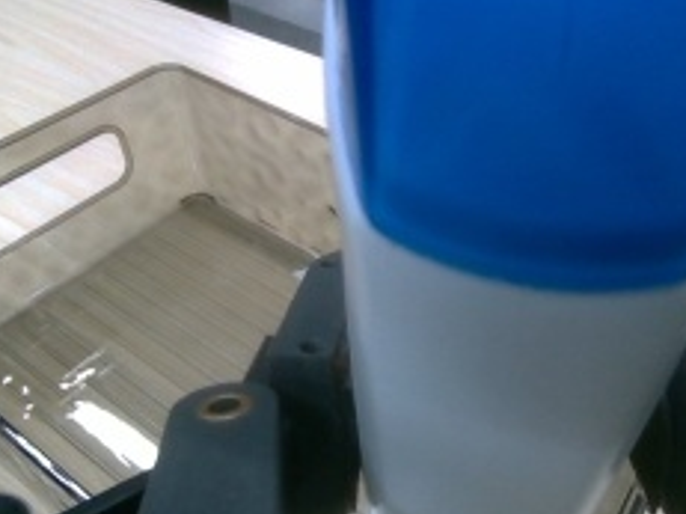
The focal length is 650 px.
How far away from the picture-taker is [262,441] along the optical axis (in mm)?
67

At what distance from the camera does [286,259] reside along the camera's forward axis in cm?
32.3

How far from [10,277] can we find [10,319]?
20 millimetres

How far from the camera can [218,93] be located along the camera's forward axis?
30.3 centimetres

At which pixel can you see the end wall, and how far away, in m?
(28, 197), 0.365 m

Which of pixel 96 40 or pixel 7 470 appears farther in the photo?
pixel 96 40

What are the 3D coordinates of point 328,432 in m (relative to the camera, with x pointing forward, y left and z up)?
(0.077, 0.001, -0.021)

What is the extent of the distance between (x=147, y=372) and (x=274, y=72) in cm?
25.2

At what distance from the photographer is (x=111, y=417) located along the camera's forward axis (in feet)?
0.872

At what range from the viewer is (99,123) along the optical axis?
0.294m

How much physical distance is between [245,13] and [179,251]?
181.4 cm

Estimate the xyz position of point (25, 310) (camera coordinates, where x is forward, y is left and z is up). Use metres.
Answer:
(0.306, 0.139, -0.024)

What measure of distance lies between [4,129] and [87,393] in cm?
21.4

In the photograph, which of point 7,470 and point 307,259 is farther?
point 307,259

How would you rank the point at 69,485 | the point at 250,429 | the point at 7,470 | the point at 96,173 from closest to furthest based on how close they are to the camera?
the point at 250,429 → the point at 69,485 → the point at 7,470 → the point at 96,173

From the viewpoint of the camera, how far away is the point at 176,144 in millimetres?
331

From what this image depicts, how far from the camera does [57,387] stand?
277 millimetres

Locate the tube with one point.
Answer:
(541, 310)

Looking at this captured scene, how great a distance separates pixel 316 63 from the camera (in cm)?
46.4
